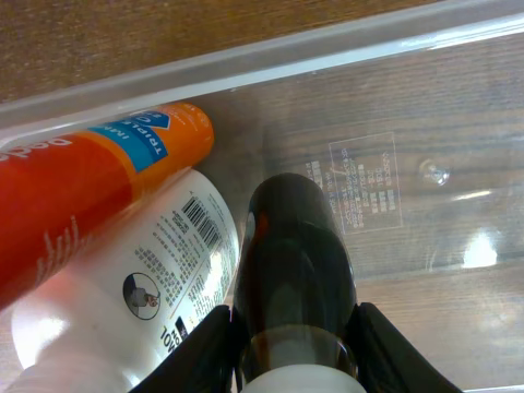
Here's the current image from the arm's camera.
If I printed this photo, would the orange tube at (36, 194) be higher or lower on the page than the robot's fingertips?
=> The orange tube at (36, 194) is higher in the photo.
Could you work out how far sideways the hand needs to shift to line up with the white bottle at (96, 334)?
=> 5 cm to the left or so.
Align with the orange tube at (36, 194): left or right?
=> Left for the orange tube at (36, 194).
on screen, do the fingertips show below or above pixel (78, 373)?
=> In the frame, the fingertips are above pixel (78, 373).
